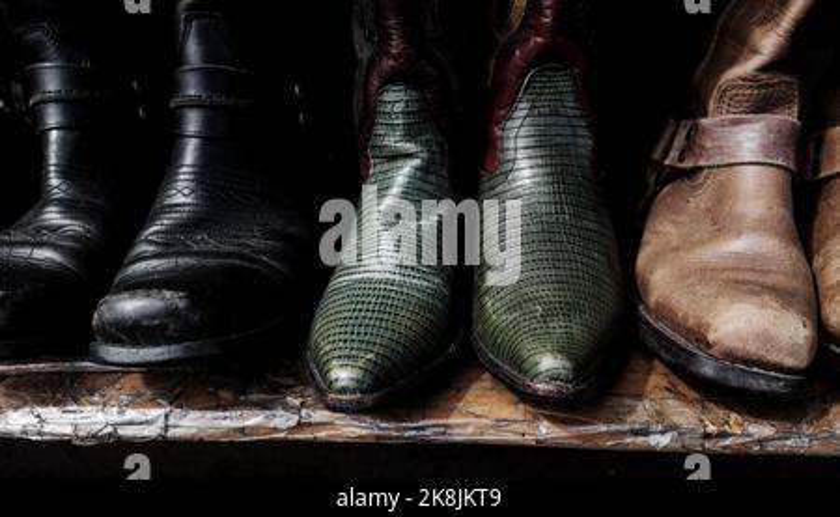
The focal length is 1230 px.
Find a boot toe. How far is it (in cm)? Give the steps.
Position in the image: (150, 320)
Edge pixels: (94, 320), (211, 318)
Apparent size = sqrt((211 - 94)^2 + (320 - 318)^2) = 117 px
True size: about 7.5 cm
Distance = focal length * true size / apparent size = 1230 * 7.5 / 117 = 78.8 cm
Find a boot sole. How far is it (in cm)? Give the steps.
Position in the image: (183, 349)
Edge pixels: (92, 359), (279, 333)
Apparent size = sqrt((279 - 92)^2 + (359 - 333)^2) = 189 px
True size: about 12.0 cm
Distance = focal length * true size / apparent size = 1230 * 12.0 / 189 = 78.1 cm
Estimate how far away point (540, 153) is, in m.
0.874
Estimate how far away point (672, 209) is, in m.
0.887
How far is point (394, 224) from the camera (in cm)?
86.9
